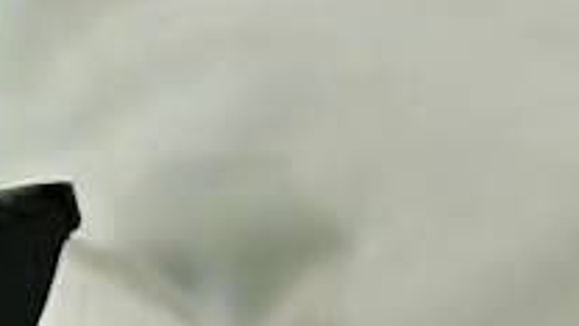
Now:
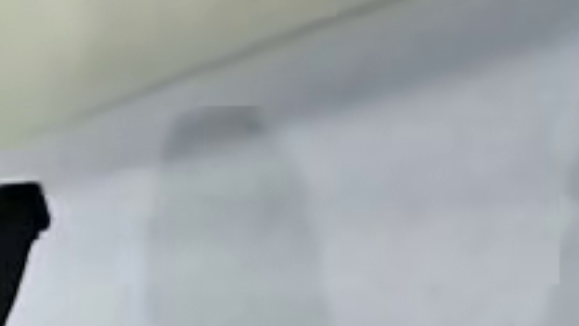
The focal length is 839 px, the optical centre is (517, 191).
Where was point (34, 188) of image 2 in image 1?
on the gripper
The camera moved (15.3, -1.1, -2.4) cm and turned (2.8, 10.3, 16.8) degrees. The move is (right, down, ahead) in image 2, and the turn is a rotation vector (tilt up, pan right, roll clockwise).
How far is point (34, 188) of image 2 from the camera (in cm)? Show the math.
Match in image 1: it moves with the camera, so can't triangulate
Depth by eye ~ 10.1 cm
